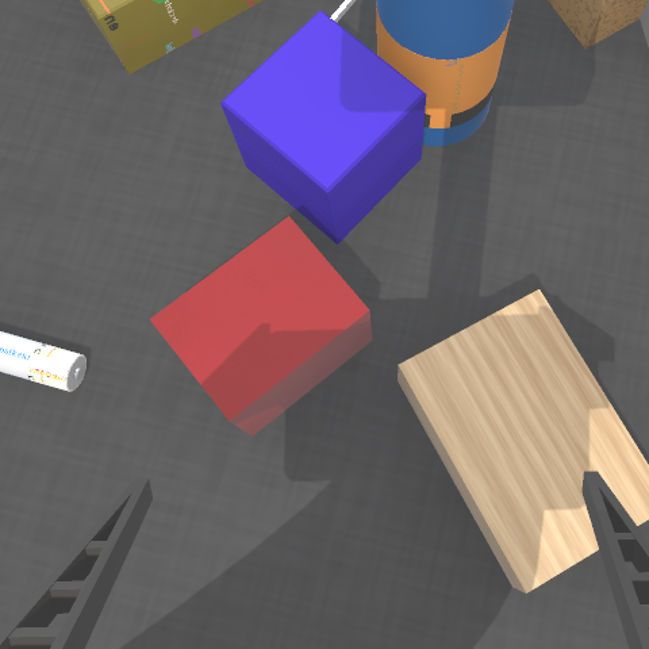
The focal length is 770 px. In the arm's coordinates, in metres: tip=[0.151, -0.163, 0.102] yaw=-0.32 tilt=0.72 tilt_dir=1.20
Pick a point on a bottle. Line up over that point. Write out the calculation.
Bottle: pixel (446, 58)
Where the gripper would land if lowered vertically: (379, 507)
Error right in the picture ~ 0.024 m
Error up in the picture ~ 0.146 m
Picture right, in the arm's axes = (cos(yaw), sin(yaw)) = (cos(-0.32), sin(-0.32)) = (0.949, -0.315)
Picture up, in the arm's axes = (-sin(yaw), cos(yaw)) = (0.315, 0.949)
Move = error right * picture right + error up * picture up = 0.024 * (0.949, -0.315) + 0.146 * (0.315, 0.949) = (0.069, 0.131) m
Target = tip + move = (0.151, -0.163) + (0.069, 0.131) = (0.220, -0.032) m
Distance to move = sqrt(0.069**2 + 0.131**2) = 0.148 m
Lined up before the move (within 0.02 m)? 0.148 >= 0.02, so no
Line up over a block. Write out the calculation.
Block: pixel (526, 437)
Where the gripper would land if lowered vertically: (379, 507)
Error right in the picture ~ 0.051 m
Error up in the picture ~ 0.021 m
Picture right, in the arm's axes = (cos(yaw), sin(yaw)) = (cos(-0.32), sin(-0.32)) = (0.949, -0.315)
Picture up, in the arm's axes = (-sin(yaw), cos(yaw)) = (0.315, 0.949)
Move = error right * picture right + error up * picture up = 0.051 * (0.949, -0.315) + 0.021 * (0.315, 0.949) = (0.055, 0.004) m
Target = tip + move = (0.151, -0.163) + (0.055, 0.004) = (0.206, -0.159) m
Distance to move = sqrt(0.055**2 + 0.004**2) = 0.055 m
Lined up before the move (within 0.02 m)? 0.055 >= 0.02, so no
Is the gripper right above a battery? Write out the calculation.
Battery: pixel (33, 360)
Where the gripper would land if lowered vertically: (379, 507)
Error right in the picture ~ -0.125 m
Error up in the picture ~ 0.053 m
Picture right, in the arm's axes = (cos(yaw), sin(yaw)) = (cos(-0.32), sin(-0.32)) = (0.949, -0.315)
Picture up, in the arm's axes = (-sin(yaw), cos(yaw)) = (0.315, 0.949)
Move = error right * picture right + error up * picture up = -0.125 * (0.949, -0.315) + 0.053 * (0.315, 0.949) = (-0.102, 0.090) m
Target = tip + move = (0.151, -0.163) + (-0.102, 0.090) = (0.049, -0.073) m
Distance to move = sqrt((-0.102)**2 + 0.090**2) = 0.136 m
Lined up (within 0.02 m)? 0.136 >= 0.02, so no
